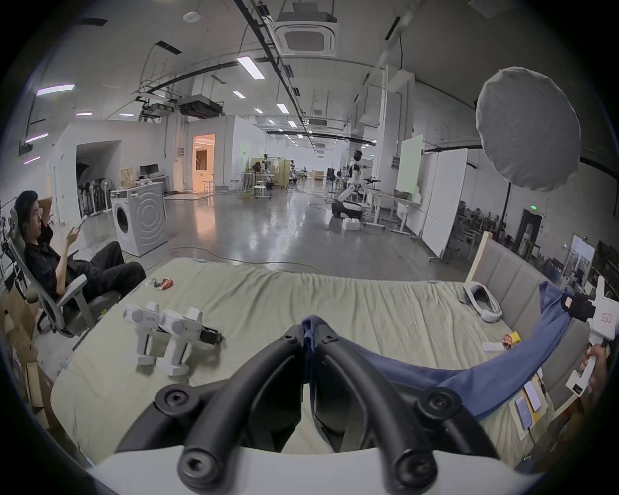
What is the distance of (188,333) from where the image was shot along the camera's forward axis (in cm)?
41.4

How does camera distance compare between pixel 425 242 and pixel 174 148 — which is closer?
pixel 425 242

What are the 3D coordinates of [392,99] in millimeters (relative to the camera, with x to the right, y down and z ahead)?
(2534, -4564, 4015)

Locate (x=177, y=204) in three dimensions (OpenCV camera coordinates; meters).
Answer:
(-3.668, -1.217, 4.165)

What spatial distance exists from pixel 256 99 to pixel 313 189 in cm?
413.0

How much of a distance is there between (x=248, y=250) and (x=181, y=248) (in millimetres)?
941

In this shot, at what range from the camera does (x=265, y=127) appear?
6.189 metres

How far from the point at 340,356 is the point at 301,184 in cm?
663.6

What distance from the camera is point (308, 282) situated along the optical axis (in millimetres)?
889

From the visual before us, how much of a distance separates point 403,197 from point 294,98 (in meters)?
5.464

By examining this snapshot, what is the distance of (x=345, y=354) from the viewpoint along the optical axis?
7.2 centimetres

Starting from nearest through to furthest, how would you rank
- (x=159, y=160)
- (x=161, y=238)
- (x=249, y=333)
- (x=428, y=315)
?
(x=249, y=333), (x=428, y=315), (x=161, y=238), (x=159, y=160)

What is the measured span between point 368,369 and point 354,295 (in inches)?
31.57

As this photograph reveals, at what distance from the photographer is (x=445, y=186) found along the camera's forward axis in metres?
2.354

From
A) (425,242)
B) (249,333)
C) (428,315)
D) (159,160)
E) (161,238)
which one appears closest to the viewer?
(249,333)

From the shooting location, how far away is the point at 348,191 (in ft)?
12.614

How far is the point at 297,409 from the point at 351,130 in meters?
7.453

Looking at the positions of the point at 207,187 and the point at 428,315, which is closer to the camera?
the point at 428,315

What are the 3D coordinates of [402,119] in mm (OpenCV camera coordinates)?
(2854, -3969, 4262)

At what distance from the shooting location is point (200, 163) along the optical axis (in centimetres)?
574.8

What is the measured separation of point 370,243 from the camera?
9.374 feet

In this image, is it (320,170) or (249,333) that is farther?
(320,170)

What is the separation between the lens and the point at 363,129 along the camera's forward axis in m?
5.743
